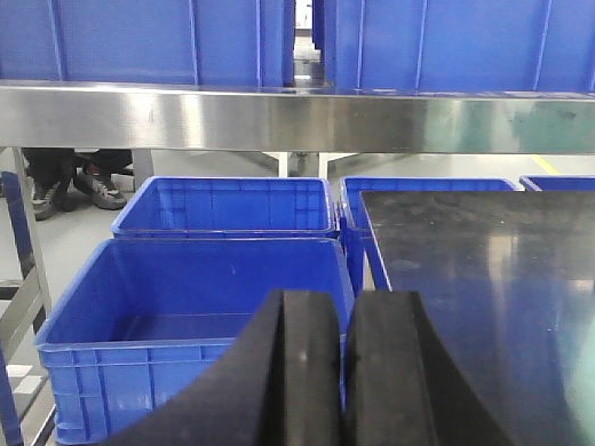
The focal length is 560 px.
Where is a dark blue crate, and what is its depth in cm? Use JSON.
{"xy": [152, 309], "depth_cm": 103.5}
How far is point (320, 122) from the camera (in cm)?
57.1
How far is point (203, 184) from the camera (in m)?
1.259
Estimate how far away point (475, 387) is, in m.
0.333
